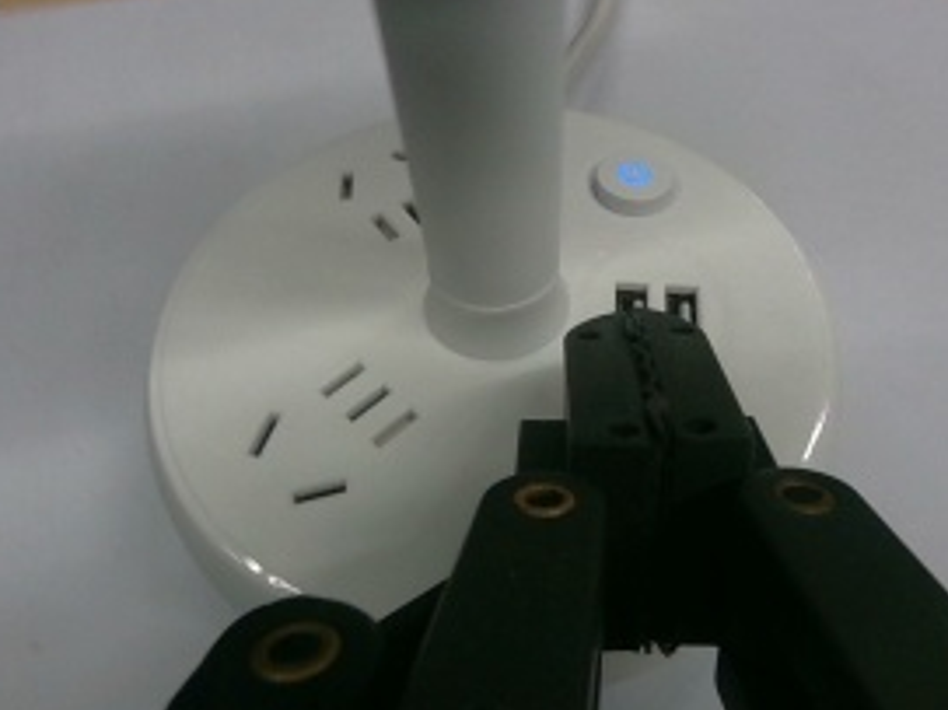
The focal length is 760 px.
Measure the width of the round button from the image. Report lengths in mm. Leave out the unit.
16
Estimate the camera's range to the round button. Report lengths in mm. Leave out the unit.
147
